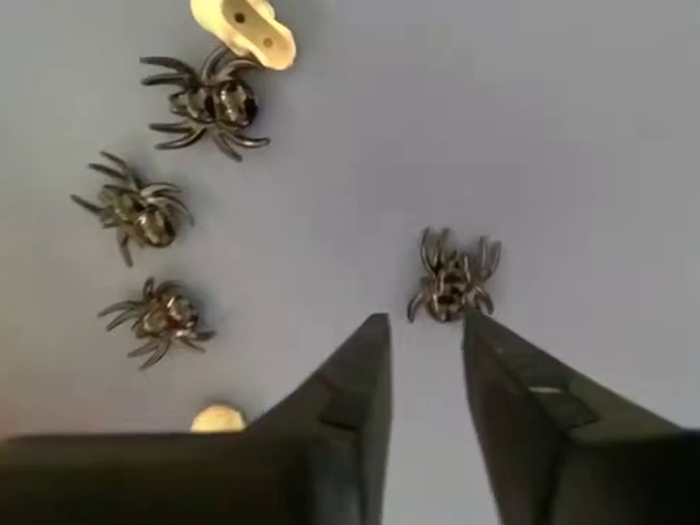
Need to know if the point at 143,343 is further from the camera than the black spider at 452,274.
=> Yes.
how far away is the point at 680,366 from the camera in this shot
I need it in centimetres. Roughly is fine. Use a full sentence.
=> From the viewpoint of this photo, the point at 680,366 is 14 centimetres away.
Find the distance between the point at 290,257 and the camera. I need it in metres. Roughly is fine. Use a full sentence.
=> In this image, the depth of the point at 290,257 is roughly 0.14 metres.
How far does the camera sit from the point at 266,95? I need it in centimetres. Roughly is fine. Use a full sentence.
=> The distance from the camera to the point at 266,95 is 13 centimetres.
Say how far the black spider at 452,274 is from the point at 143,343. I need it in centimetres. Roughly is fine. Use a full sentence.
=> The black spider at 452,274 and the point at 143,343 are 10 centimetres apart.
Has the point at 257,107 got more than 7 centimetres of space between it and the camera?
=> Yes.
